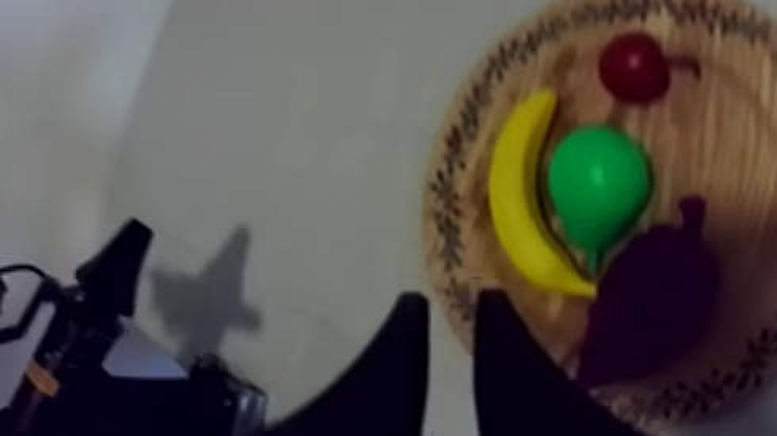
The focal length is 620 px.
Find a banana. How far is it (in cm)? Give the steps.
Pixel: (536, 252)
Edges: (514, 109), (551, 291)
Size in the image = √((551 - 514)² + (291 - 109)²) = 186 px
Real size ≈ 13.0 cm
Depth = focal length · real size / size in the image = 620 · 13.0 / 186 = 43.3 cm
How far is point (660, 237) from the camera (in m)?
0.352
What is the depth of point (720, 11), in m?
0.399
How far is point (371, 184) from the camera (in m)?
0.527
